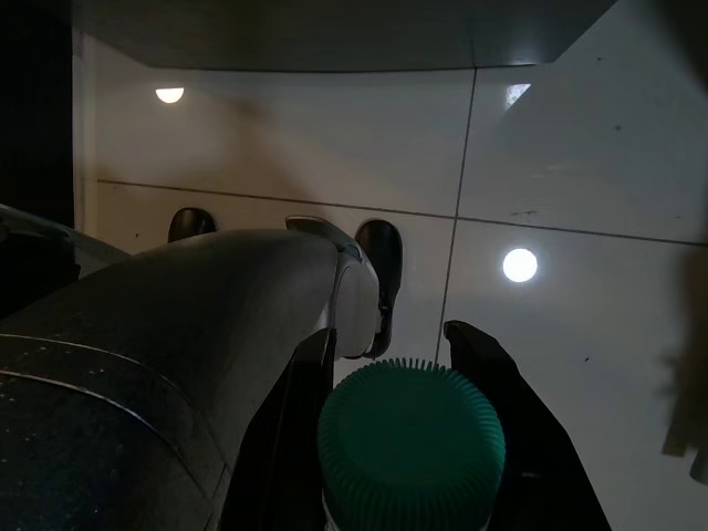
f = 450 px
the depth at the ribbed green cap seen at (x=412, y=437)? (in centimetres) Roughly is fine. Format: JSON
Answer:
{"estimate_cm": 7}
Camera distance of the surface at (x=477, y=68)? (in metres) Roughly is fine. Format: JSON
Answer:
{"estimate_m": 0.56}
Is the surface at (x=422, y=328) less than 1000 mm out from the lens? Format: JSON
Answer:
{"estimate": true}
